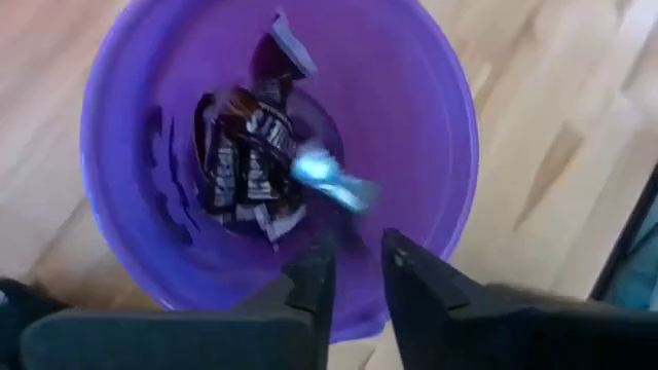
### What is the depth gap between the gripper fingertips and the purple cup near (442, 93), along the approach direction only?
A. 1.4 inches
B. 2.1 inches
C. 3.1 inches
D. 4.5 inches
B.

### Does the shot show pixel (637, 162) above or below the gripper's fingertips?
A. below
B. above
B.

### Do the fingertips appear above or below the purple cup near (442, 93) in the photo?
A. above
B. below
B.

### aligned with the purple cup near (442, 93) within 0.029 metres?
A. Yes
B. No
B.

